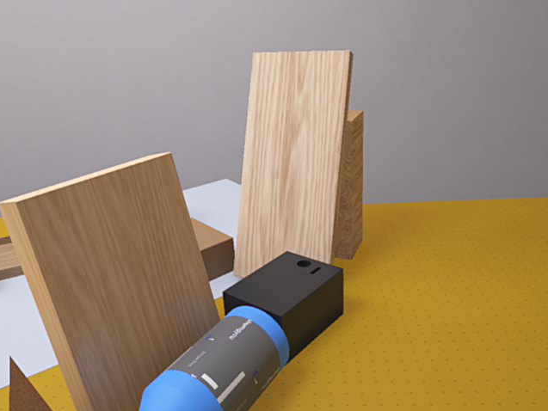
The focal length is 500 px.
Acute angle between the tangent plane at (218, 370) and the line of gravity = 60°
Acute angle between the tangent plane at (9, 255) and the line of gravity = 90°
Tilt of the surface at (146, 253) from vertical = 14°
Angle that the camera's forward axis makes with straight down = 68°
